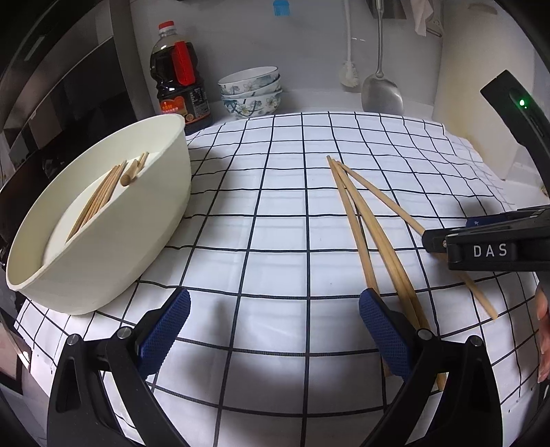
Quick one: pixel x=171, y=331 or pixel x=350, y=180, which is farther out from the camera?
pixel x=350, y=180
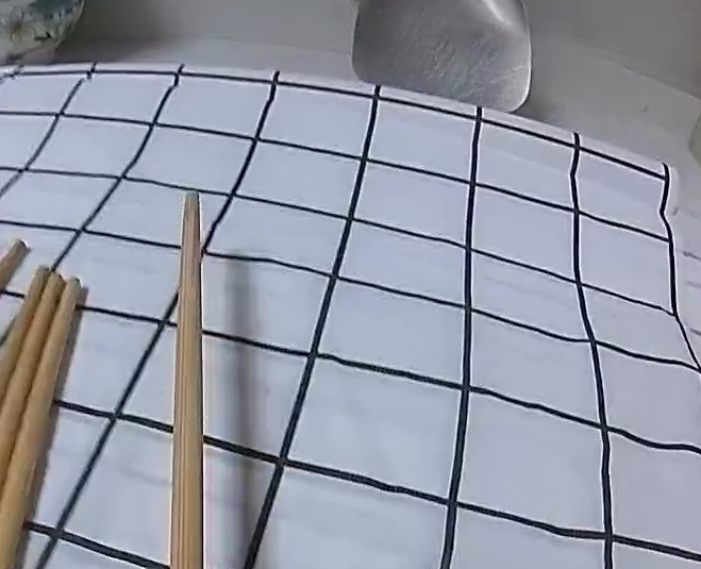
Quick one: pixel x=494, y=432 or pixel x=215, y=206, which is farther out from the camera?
pixel x=215, y=206
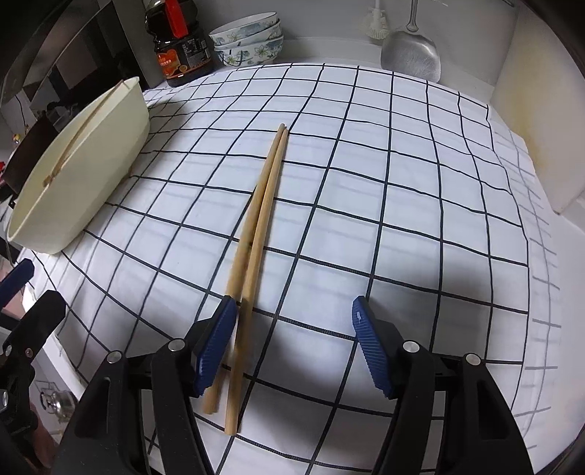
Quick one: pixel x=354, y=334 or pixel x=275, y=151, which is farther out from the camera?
pixel x=275, y=151
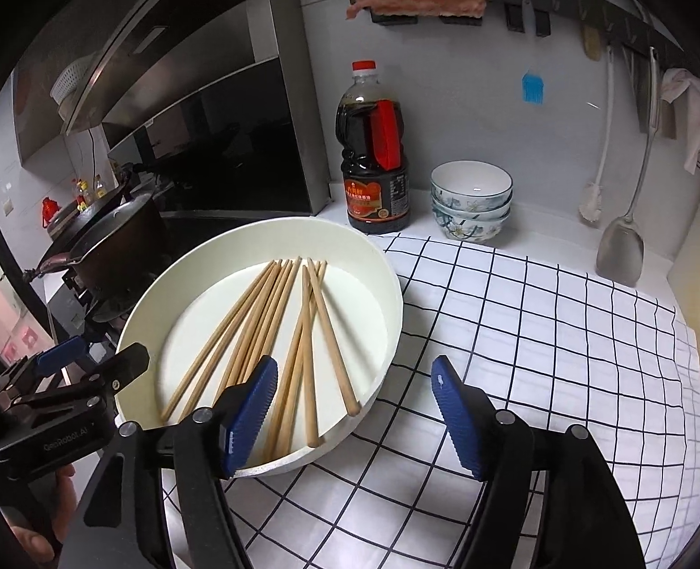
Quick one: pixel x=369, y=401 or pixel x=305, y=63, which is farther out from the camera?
pixel x=305, y=63
